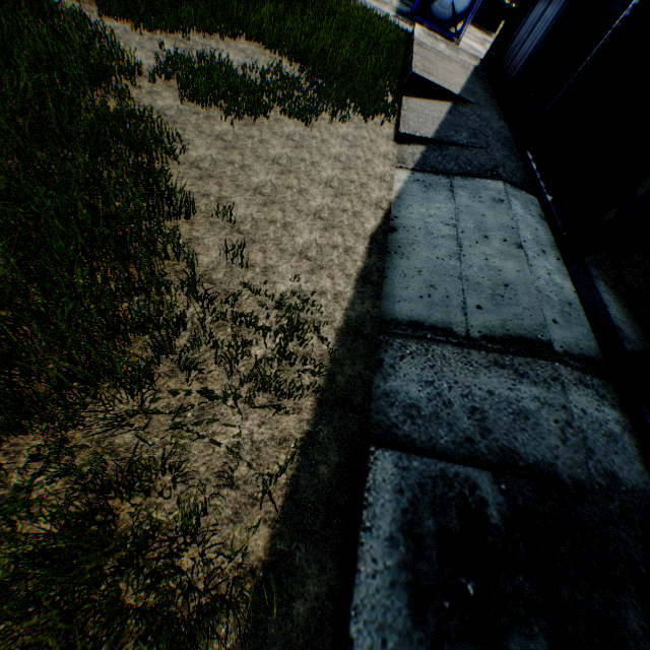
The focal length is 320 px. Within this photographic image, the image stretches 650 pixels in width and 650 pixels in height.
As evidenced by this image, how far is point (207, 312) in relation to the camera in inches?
143

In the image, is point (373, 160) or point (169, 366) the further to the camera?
point (373, 160)

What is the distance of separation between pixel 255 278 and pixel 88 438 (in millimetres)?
2348

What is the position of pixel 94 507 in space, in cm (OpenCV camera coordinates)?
(-171, 135, 241)

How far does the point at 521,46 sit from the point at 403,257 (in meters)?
11.7

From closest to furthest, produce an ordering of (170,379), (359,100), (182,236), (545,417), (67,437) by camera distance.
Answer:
(67,437) < (170,379) < (545,417) < (182,236) < (359,100)

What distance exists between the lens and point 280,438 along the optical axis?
3125mm

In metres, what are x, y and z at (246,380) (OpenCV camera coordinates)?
(-0.81, 0.57, 3.33)

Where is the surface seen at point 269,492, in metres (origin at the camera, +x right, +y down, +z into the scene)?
(-0.46, 1.39, 2.71)

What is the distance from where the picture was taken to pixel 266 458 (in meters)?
2.98

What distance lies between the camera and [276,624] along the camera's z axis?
2.38m

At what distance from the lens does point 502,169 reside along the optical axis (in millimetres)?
7250

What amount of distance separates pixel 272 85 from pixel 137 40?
278 cm

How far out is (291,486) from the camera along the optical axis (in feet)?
9.58

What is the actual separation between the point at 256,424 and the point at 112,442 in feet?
3.87

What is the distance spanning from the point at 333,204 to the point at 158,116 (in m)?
2.97

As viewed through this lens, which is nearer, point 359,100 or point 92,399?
point 92,399

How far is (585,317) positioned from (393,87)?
27.2ft

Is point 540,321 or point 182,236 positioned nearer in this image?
point 182,236

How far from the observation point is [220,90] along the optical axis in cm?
609

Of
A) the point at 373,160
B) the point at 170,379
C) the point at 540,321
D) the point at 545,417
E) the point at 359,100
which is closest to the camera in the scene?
the point at 170,379

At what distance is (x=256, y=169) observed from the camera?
5418 mm

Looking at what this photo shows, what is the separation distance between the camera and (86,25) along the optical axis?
552 cm
